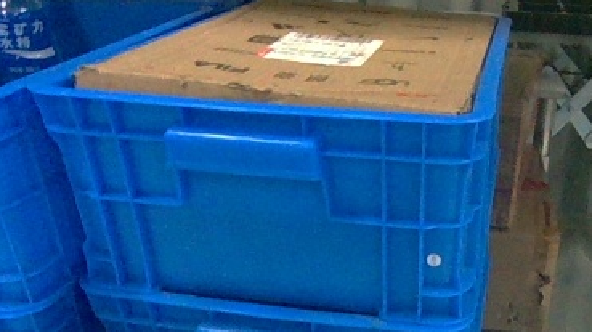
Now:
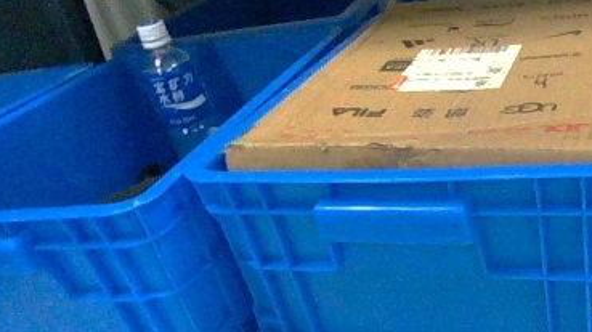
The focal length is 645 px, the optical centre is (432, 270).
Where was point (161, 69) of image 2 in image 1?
[6, 11]
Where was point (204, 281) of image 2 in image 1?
[32, 206]
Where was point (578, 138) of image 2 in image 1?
[424, 101]
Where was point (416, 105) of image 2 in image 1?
[279, 68]
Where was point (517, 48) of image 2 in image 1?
[380, 43]
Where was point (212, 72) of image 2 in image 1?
[66, 31]
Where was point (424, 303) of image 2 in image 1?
[266, 247]
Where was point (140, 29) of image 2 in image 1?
out of view
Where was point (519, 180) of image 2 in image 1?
[367, 123]
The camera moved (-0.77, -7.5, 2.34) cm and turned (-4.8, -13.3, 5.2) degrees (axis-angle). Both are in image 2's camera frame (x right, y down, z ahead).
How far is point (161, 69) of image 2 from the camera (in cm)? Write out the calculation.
Match in image 1: (6, 11)
Lens distortion: small
Corrected for the turn = (6, 11) rotated by (4.8, 13.3, -5.2) degrees = (164, 11)
Disparity in y = 11 − 69 = -58 px
Pixels from centre = 11 − 270 = -259 px
Depth = (focal length × move down − pixels from centre × move ahead) / disparity = (645 × (-7.5) − (-259) × 2.34) / (-58) = (-4837.5 − (-606.06)) / (-58) = -4231.44 / (-58) = 73.0 cm
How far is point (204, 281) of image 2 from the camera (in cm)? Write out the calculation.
Match in image 1: (32, 206)
Lens distortion: small
Corrected for the turn = (32, 206) rotated by (4.8, 13.3, -5.2) degrees = (208, 187)
Disparity in y = 187 − 281 = -94 px
Pixels from centre = 187 − 270 = -83 px
Depth = (focal length × move down − pixels from centre × move ahead) / disparity = (645 × (-7.5) − (-83) × 2.34) / (-94) = (-4837.5 − (-194.22)) / (-94) = -4643.28 / (-94) = 49.4 cm
